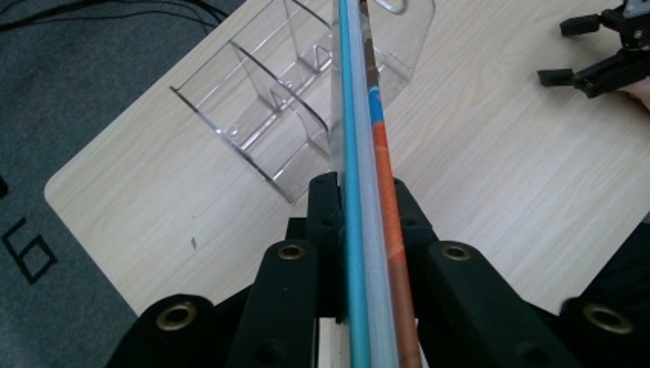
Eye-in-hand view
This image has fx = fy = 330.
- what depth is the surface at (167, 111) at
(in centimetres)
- About 48 cm.
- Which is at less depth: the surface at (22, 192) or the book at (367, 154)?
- The book at (367, 154).
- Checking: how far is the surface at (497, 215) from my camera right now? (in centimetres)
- About 41 cm.
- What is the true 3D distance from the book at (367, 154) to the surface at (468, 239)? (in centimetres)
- About 38 cm.
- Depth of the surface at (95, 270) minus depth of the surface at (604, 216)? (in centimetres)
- About 67 cm.
